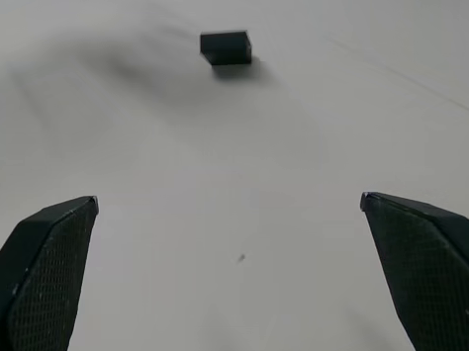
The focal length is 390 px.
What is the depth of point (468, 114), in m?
0.304
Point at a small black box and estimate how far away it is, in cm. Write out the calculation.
Location: (221, 47)
Edges: (201, 50), (251, 47)
Size in the image = √((251 - 201)² + (50 - 47)²) = 50 px
Real size ≈ 4.6 cm
Distance = focal length · real size / size in the image = 390 · 4.6 / 50 = 35.9 cm
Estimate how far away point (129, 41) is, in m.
0.454
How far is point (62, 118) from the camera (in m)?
0.379
